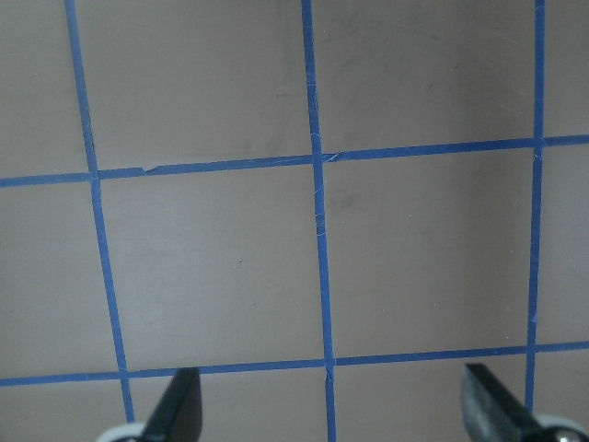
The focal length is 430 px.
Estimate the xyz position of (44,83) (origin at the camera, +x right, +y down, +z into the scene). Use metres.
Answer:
(-0.266, -0.148, 0.452)

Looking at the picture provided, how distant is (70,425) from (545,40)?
69.3 cm

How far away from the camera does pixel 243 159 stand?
46.4 cm

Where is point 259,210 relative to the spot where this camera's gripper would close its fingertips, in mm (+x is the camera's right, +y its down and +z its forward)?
(-52, -71, 312)

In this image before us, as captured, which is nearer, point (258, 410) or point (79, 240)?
point (79, 240)

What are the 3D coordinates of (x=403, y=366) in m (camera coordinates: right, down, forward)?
(0.127, 0.170, 0.503)

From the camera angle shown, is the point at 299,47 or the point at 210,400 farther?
the point at 210,400

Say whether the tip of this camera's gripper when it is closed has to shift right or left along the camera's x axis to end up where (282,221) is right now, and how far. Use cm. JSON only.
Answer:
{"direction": "left", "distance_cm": 2.7}

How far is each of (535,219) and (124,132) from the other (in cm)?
45.9

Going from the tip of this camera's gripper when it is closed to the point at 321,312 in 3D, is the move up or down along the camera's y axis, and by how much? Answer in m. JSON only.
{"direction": "down", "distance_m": 0.046}

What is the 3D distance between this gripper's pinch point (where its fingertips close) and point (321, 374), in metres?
0.366

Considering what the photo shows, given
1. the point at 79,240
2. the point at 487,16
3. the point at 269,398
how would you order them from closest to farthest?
the point at 487,16 < the point at 79,240 < the point at 269,398

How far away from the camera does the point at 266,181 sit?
0.467 metres

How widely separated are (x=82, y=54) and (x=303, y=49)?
232 mm

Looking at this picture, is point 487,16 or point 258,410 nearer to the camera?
point 487,16

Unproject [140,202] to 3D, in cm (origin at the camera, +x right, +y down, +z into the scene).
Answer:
(-17.1, -2.3, 47.2)

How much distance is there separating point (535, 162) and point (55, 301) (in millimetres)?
559

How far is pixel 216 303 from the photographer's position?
1.611 feet

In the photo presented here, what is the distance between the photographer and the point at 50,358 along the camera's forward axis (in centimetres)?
50.2

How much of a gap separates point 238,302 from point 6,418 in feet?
1.057

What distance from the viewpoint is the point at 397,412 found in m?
0.513

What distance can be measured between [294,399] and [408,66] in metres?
0.398

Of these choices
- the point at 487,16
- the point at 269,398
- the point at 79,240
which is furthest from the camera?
the point at 269,398

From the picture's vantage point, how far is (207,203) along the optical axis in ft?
1.547

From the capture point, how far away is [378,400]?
0.511 m

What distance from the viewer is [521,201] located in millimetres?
469

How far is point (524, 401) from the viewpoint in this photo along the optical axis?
0.510 meters
